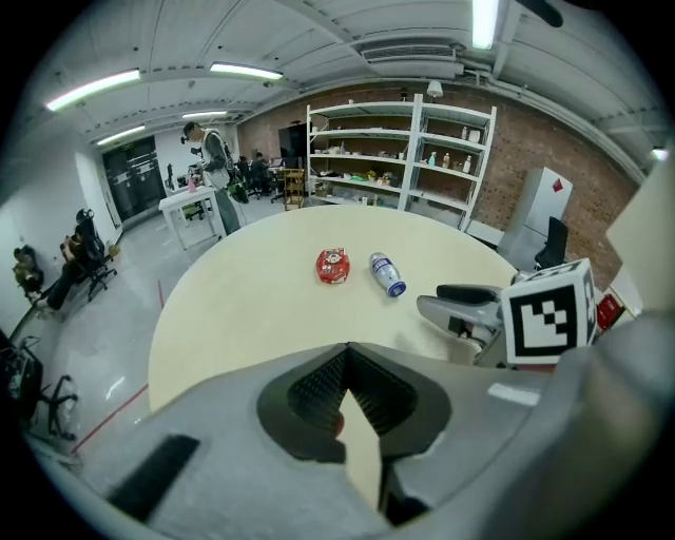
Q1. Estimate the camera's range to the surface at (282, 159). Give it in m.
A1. 3.622

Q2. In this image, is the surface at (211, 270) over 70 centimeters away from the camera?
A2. no

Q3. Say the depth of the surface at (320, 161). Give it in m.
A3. 3.297

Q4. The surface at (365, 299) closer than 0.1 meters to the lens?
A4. no

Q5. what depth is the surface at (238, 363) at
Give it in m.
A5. 0.177

